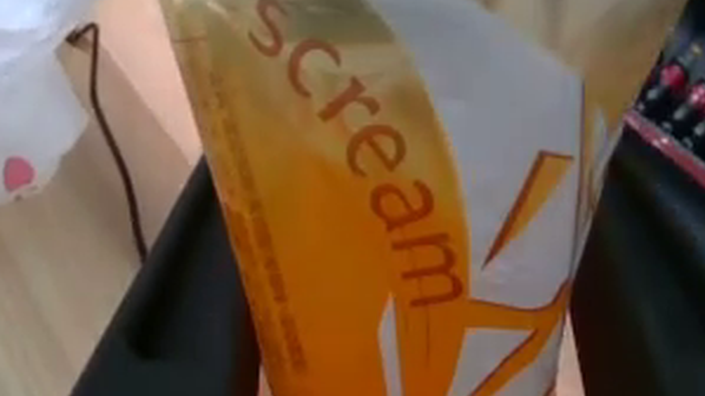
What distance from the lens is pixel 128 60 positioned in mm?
691

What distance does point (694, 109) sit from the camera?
6.233 feet

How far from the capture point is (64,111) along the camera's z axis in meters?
0.372

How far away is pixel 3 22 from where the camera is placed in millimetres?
267

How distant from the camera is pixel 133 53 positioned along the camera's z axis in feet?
2.271

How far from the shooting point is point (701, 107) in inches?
74.67

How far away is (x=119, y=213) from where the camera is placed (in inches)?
18.67
